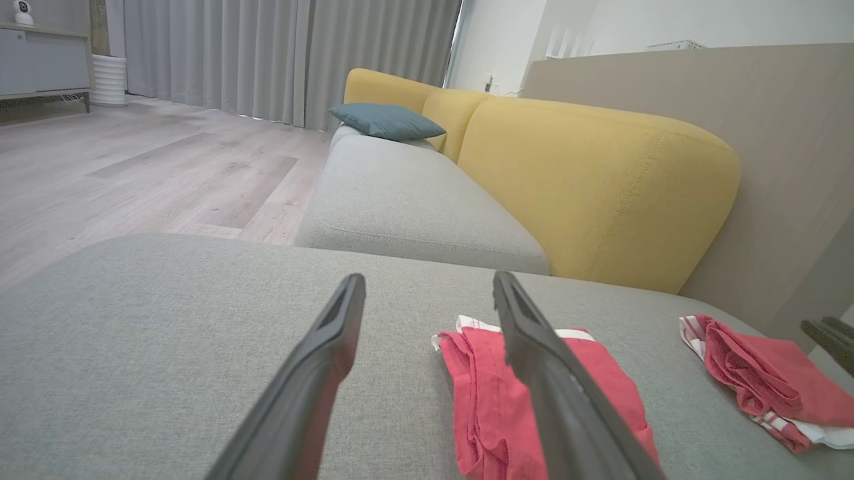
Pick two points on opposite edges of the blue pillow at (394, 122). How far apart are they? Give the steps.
Real size ≈ 66.0 cm
Edge pixels: (328, 110), (445, 132)
Size in pixels = √((445 - 328)² + (132 - 110)²) = 119 px
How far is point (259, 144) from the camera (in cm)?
237.5
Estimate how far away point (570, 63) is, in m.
1.393
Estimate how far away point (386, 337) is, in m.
0.310
